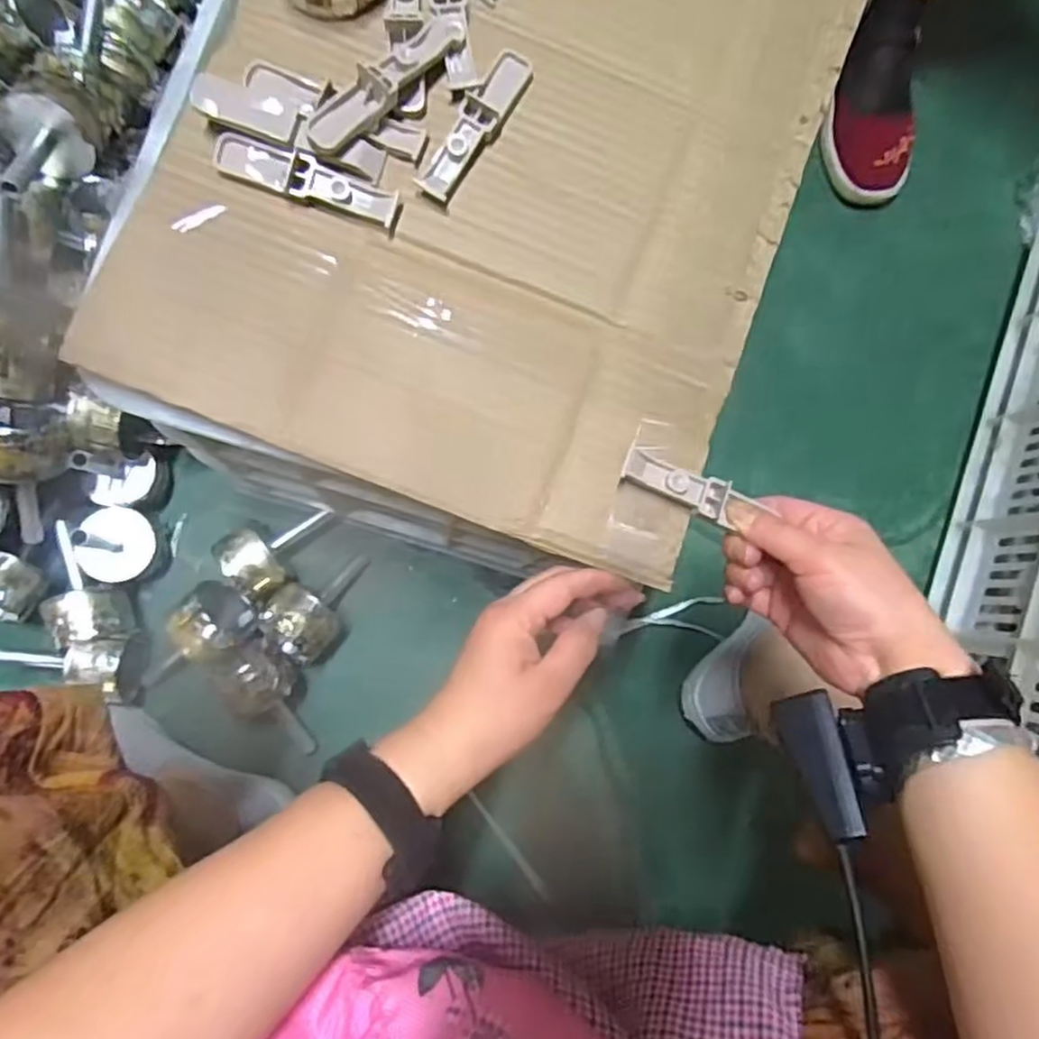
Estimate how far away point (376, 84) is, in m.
0.377
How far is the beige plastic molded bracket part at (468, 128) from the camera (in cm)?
39.8
